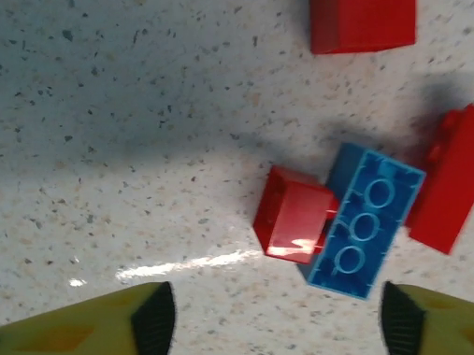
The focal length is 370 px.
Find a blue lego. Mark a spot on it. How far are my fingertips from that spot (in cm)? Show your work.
Where the fingertips would meet: at (277, 302), depth ≈ 9.3 cm
Blue lego: at (378, 187), depth ≈ 16.0 cm
Forward = object depth − fingertip depth = 16.0 − 9.3 = 6.7 cm
Right of the fingertips ≈ 4.5 cm
Down from the fingertips ≈ -2.6 cm
Straight-line distance = √(forward² + right² + down²) = √(6.7² + 4.5² + (-2.6)²) = 8.5 cm
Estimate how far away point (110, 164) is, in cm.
15.1
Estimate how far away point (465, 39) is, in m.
0.175
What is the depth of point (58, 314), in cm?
7.1
